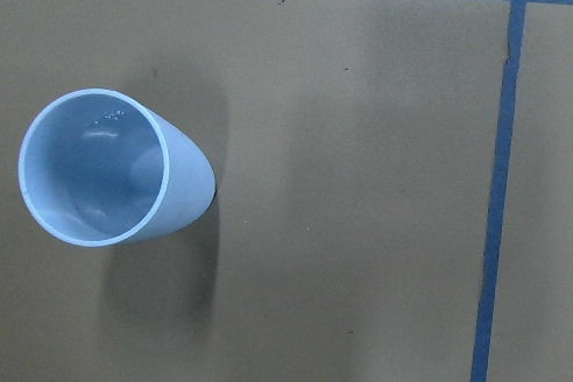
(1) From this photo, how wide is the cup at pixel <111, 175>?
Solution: 94 mm
